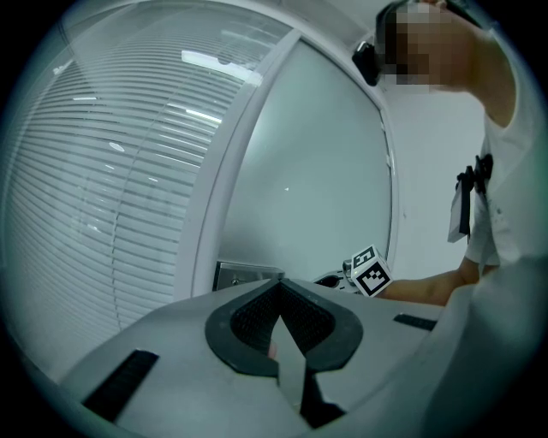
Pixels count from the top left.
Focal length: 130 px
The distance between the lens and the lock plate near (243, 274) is 27.6 cm.
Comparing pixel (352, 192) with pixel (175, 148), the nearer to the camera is pixel (175, 148).
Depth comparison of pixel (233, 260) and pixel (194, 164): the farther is pixel (233, 260).
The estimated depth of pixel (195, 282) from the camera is 20.5 cm.
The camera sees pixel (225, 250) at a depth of 26.8 cm.
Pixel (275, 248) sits 32.2 cm from the camera.
